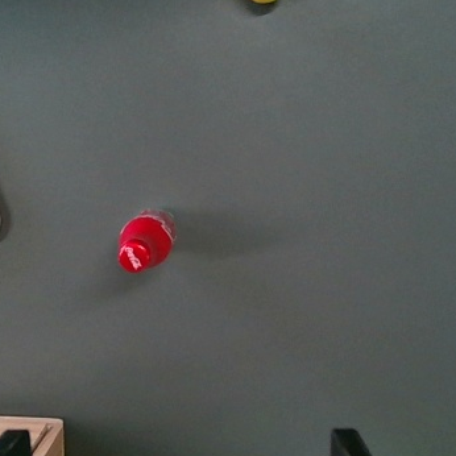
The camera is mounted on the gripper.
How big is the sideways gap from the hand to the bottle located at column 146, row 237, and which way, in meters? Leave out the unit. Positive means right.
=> -0.049
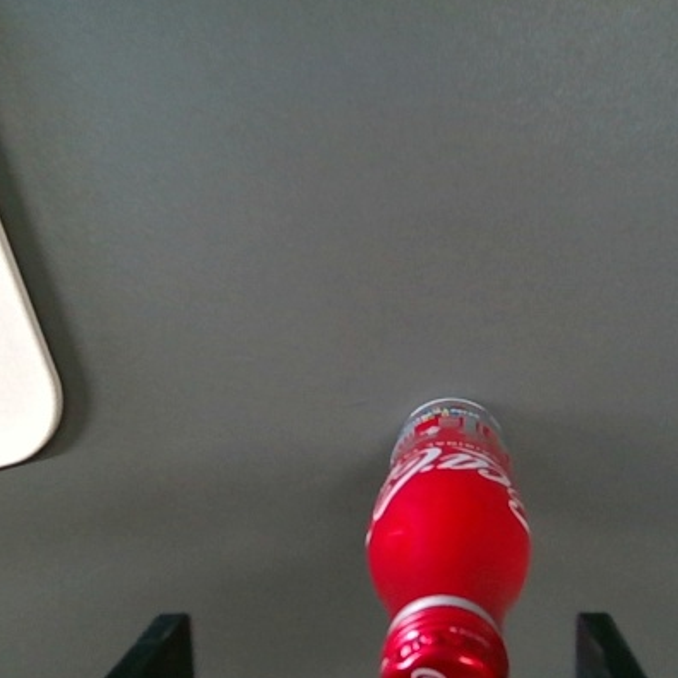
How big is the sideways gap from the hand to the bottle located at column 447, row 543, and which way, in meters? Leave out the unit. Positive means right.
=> 0.017
